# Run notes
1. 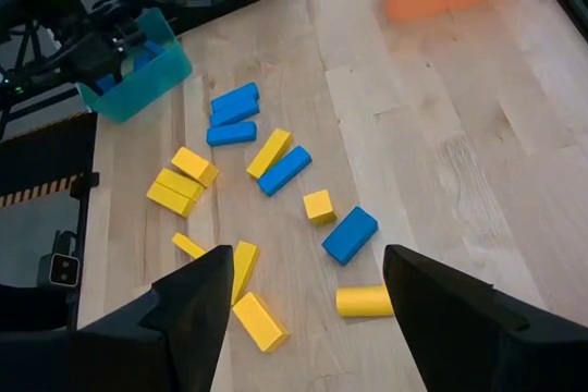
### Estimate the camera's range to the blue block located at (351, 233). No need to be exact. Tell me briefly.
About 387 mm from the camera.

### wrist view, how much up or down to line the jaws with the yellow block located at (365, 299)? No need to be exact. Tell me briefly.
A correction of 168 mm down.

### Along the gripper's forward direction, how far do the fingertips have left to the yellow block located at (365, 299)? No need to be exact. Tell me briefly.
204 mm in the pointing direction.

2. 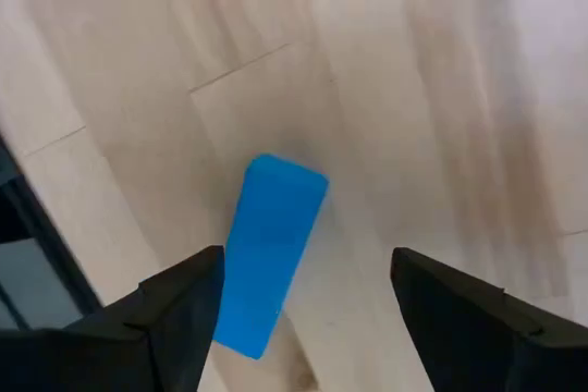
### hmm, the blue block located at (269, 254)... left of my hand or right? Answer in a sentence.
The answer is left.

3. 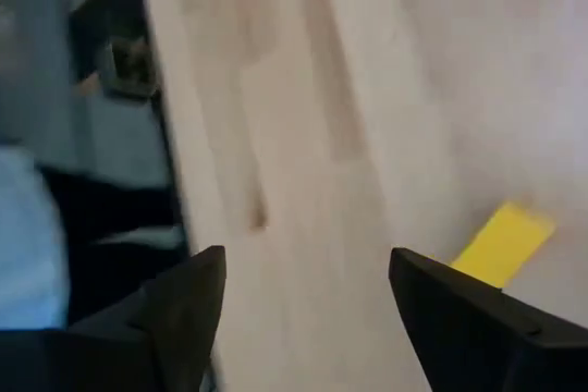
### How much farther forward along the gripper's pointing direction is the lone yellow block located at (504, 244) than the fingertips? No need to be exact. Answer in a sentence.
That'd be 58 mm.

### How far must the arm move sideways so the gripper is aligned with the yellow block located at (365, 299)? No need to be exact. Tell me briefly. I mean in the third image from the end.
Just about 77 mm right.

